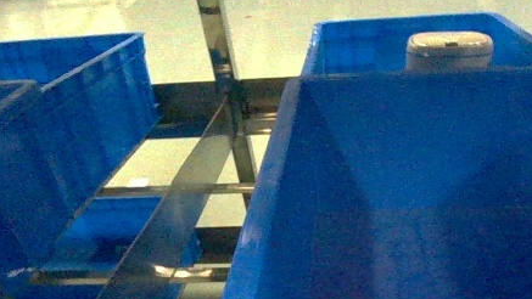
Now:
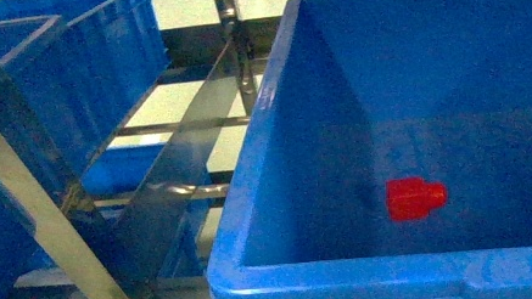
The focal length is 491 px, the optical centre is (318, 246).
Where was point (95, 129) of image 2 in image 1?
[66, 201]
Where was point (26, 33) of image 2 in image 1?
out of view
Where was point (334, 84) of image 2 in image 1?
[333, 170]
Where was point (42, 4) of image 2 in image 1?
[30, 51]
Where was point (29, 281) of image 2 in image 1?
out of view
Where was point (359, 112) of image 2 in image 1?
[359, 199]
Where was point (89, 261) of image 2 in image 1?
out of view
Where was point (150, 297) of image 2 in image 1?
out of view
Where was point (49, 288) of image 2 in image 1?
out of view
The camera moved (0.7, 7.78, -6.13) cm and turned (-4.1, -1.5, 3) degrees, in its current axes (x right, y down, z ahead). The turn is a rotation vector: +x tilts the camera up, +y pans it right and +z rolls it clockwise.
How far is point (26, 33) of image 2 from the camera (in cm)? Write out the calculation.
Same point in image 1: out of view, so can't triangulate
Depth by eye ≈ 60.4 cm
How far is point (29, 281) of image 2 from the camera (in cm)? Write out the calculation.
Same point in image 1: out of view, so can't triangulate
Depth by eye ≈ 49.3 cm
